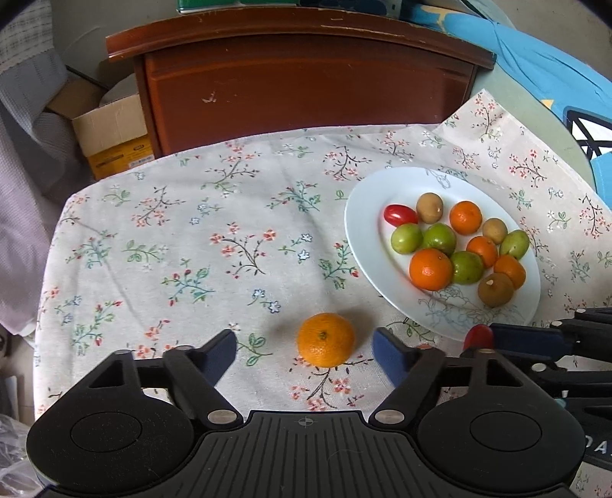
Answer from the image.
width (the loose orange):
34 mm.
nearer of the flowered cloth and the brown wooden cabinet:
The flowered cloth.
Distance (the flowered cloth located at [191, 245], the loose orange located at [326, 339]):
137 mm.
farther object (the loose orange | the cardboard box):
The cardboard box.
